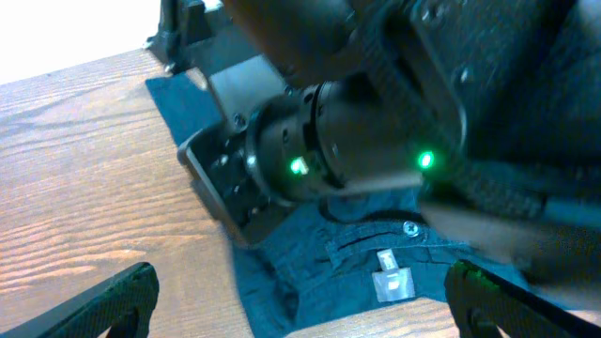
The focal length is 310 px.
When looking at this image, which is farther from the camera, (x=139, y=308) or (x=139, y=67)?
(x=139, y=67)

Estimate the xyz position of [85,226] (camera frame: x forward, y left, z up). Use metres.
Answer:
(0.377, 0.271, -0.071)

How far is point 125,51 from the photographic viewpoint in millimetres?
505

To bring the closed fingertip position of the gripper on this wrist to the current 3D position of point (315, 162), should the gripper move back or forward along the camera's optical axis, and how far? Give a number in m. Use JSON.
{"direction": "forward", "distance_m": 0.027}

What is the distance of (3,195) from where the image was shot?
0.407 metres

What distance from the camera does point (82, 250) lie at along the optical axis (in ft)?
1.195

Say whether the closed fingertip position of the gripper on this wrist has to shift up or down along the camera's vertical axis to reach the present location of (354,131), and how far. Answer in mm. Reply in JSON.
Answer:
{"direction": "up", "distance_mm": 47}

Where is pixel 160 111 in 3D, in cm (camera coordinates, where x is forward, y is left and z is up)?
(44.4, 20.9, 8.6)

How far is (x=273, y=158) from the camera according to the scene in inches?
5.65

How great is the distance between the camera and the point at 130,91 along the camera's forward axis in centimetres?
46.6

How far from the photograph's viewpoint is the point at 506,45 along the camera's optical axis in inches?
3.12

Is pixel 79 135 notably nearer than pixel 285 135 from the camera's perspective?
No

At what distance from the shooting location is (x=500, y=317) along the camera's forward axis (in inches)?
2.79

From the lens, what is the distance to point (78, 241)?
1.211ft

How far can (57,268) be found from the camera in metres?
0.357

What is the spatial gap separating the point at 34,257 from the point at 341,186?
43.1 cm

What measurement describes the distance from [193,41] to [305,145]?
88 millimetres

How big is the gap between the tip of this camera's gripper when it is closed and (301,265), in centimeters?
24.9

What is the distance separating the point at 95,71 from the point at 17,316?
1.179 ft

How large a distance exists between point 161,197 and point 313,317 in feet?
0.768

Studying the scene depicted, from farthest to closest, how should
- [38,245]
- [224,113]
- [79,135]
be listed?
[79,135], [38,245], [224,113]

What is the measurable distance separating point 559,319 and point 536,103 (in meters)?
0.053

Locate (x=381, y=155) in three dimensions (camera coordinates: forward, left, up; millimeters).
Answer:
(101, -26, 5)

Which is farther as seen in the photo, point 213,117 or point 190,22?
point 213,117

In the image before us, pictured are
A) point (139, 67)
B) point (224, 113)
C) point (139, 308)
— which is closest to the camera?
point (139, 308)

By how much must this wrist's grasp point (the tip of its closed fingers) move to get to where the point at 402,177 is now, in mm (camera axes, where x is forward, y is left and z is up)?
(11, -36, 31)

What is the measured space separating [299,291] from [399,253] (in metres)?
0.114
